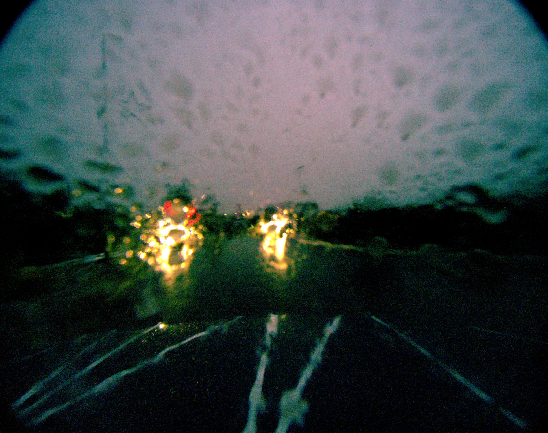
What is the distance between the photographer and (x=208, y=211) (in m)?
27.9

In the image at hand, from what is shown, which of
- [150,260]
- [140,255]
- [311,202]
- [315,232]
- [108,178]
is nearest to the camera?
[108,178]

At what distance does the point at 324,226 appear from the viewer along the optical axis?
1278 centimetres

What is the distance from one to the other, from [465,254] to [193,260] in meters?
9.91

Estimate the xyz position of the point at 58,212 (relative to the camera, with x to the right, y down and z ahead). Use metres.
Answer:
(-18.21, -0.55, 16.19)

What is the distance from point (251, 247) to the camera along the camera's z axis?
1082 centimetres

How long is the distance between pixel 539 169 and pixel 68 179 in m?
42.0

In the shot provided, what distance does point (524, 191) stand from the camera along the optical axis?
3763cm

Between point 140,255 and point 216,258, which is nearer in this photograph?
point 216,258

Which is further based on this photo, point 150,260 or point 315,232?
point 315,232

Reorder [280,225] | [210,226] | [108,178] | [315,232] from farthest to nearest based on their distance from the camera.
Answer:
[210,226] > [280,225] > [315,232] > [108,178]

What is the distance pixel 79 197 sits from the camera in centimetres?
1771

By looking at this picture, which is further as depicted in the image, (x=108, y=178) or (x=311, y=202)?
(x=311, y=202)

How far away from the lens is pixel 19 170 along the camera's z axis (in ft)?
43.0

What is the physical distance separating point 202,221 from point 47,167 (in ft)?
54.9

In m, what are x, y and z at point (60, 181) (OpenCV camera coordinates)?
(-19.22, -3.36, 17.25)

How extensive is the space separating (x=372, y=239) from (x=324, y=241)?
2392 millimetres

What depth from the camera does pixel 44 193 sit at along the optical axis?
1620cm

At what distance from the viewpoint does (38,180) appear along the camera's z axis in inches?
652

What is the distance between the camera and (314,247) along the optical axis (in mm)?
9696

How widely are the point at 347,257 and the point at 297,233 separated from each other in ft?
39.0

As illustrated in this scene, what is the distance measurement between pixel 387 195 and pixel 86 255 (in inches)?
512

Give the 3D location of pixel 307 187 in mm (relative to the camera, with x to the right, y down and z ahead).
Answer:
(4720, -4425, 27662)
